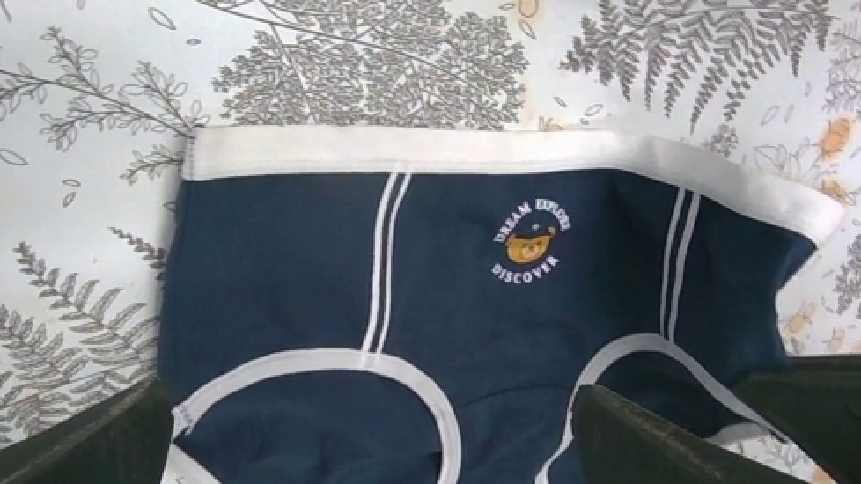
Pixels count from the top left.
1. With left and right reversed by mistake, which of the white waistband at 224,152 or the underwear at 397,303 would be picked as 'the one on the right'?
the white waistband
2. Suppose the picture is shown in a mirror. Does the white waistband at 224,152 then appear on the left?
no
